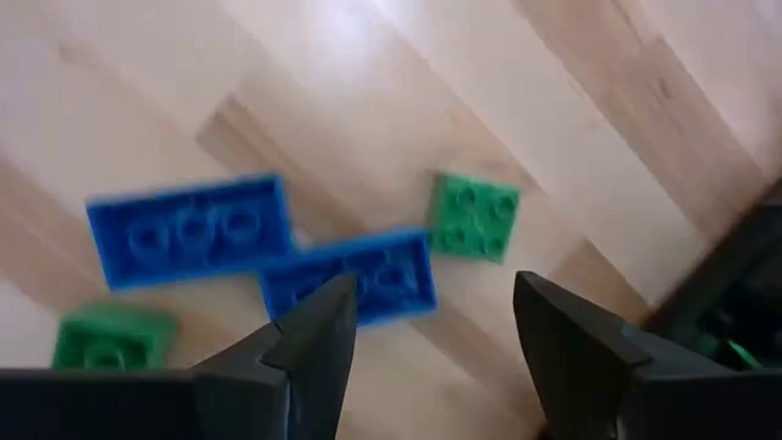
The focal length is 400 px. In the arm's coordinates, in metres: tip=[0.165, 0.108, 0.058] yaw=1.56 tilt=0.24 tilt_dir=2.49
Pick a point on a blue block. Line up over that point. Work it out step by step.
Blue block: at (204, 230)
Going straight down, the gripper lands at: (404, 245)
Error right in the image ≈ -0.074 m
Error up in the image ≈ 0.009 m
Image right, in the arm's axes = (cos(yaw), sin(yaw)) = (cos(1.56), sin(1.56)) = (0.011, 1.000)
Image up, in the arm's axes = (-sin(yaw), cos(yaw)) = (-1.000, 0.011)
Move = error right × image right + error up × image up = -0.074 × (0.011, 1.000) + 0.009 × (-1.000, 0.011) = (-0.010, -0.074) m
Target = tip + move = (0.165, 0.108) + (-0.010, -0.074) = (0.155, 0.034) m
Length of the move = √((-0.010)² + (-0.074)²) = 0.075 m
Already lined up (within 0.02 m)? 0.075 ≥ 0.02, so no
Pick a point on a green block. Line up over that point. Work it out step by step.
Green block: at (115, 336)
Going straight down, the gripper lands at: (404, 245)
Error right in the image ≈ -0.110 m
Error up in the image ≈ -0.031 m
Image right, in the arm's axes = (cos(yaw), sin(yaw)) = (cos(1.56), sin(1.56)) = (0.011, 1.000)
Image up, in the arm's axes = (-sin(yaw), cos(yaw)) = (-1.000, 0.011)
Move = error right × image right + error up × image up = -0.110 × (0.011, 1.000) + (-0.031) × (-1.000, 0.011) = (0.030, -0.110) m
Target = tip + move = (0.165, 0.108) + (0.030, -0.110) = (0.195, -0.002) m
Length of the move = √(0.030² + (-0.110)²) = 0.114 m
Already lined up (within 0.02 m)? 0.114 ≥ 0.02, so no
